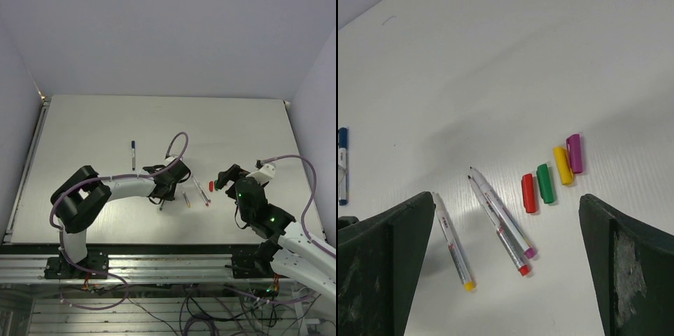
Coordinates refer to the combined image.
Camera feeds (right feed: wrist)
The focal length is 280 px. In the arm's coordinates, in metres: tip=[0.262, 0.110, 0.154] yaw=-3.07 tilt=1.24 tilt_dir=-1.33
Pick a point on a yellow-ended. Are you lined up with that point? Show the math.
Yellow-ended: at (453, 241)
Spot straight below the gripper: (577, 223)
Gap right in the picture: about -0.145 m
Gap up in the picture: about -0.015 m
Picture right, in the arm's axes = (cos(yaw), sin(yaw)) = (cos(-3.07), sin(-3.07)) = (-0.997, -0.072)
Picture up, in the arm's axes = (-sin(yaw), cos(yaw)) = (0.072, -0.997)
Move = gap right * picture right + gap up * picture up = -0.145 * (-0.997, -0.072) + (-0.015) * (0.072, -0.997) = (0.143, 0.025) m
Target = tip + move = (0.262, 0.110) + (0.143, 0.025) = (0.405, 0.135) m
Length of the move = sqrt(0.143^2 + 0.025^2) = 0.145 m
Lined up (within 0.02 m)? 0.145 >= 0.02, so no
